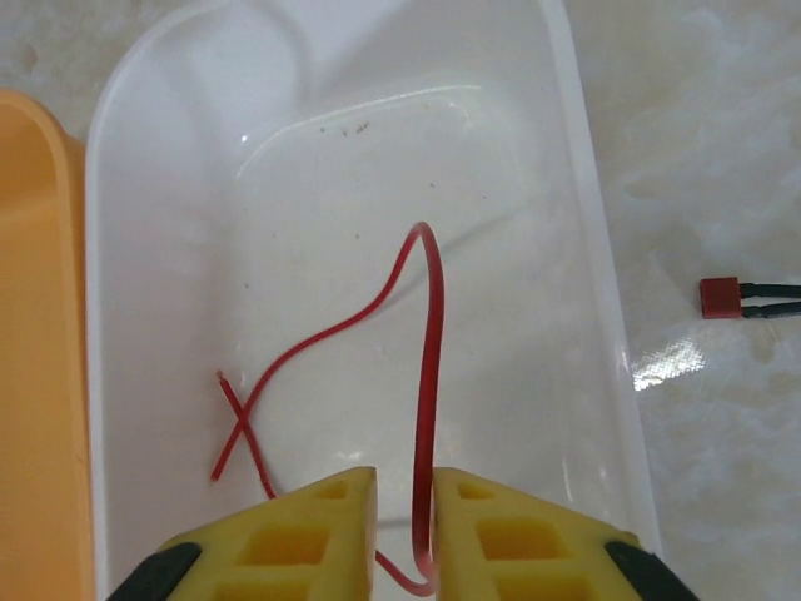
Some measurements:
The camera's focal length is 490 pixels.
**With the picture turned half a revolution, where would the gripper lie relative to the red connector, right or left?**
right

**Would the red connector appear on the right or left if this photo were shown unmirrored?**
right

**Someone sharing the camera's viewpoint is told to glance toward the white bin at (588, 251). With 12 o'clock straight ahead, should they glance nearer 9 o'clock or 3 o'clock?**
3 o'clock

